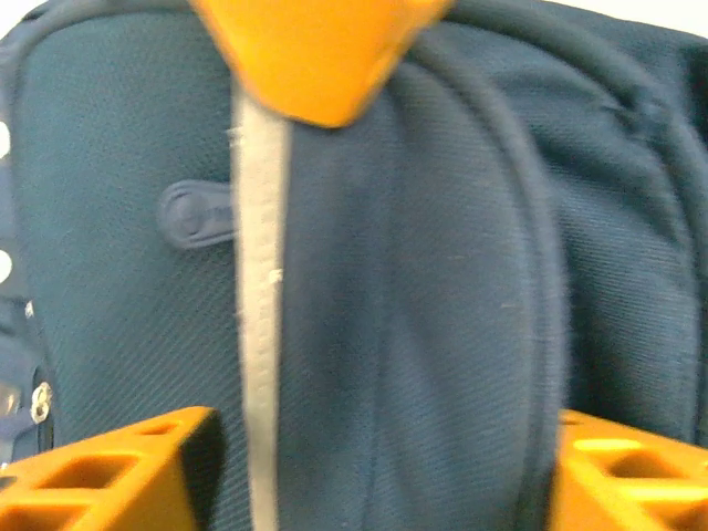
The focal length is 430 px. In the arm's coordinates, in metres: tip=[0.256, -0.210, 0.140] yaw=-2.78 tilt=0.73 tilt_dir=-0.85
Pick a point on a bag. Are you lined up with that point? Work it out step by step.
Bag: at (495, 270)
Going straight down, the gripper lands at: (353, 420)
Error right in the image ≈ 0.031 m
Error up in the image ≈ 0.028 m
Image right, in the arm's axes = (cos(yaw), sin(yaw)) = (cos(-2.78), sin(-2.78)) = (-0.935, -0.354)
Image up, in the arm's axes = (-sin(yaw), cos(yaw)) = (0.354, -0.935)
Move = error right × image right + error up × image up = 0.031 × (-0.935, -0.354) + 0.028 × (0.354, -0.935) = (-0.019, -0.037) m
Target = tip + move = (0.256, -0.210) + (-0.019, -0.037) = (0.237, -0.247) m
Length of the move = √((-0.019)² + (-0.037)²) = 0.042 m
Lined up (within 0.02 m)? 0.042 ≥ 0.02, so no
